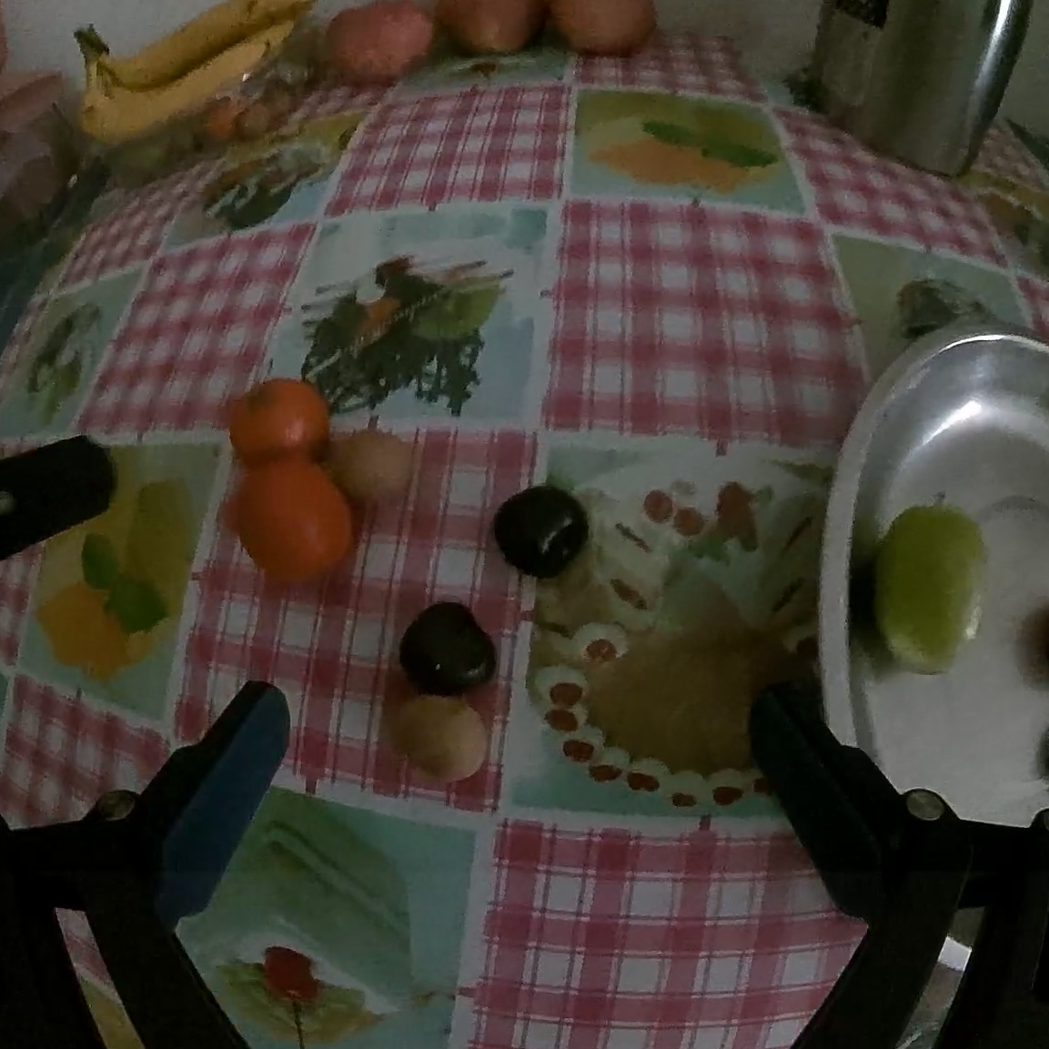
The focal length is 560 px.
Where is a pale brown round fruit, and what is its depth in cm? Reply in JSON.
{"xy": [373, 464], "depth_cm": 17.1}
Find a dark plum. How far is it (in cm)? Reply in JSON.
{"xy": [448, 648], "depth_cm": 15.1}
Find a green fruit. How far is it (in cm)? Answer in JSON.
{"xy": [928, 591], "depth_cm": 12.3}
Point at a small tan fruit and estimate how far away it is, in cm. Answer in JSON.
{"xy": [441, 737], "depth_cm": 14.2}
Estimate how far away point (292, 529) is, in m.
0.157
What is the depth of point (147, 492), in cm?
20.8
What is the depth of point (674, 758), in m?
0.151
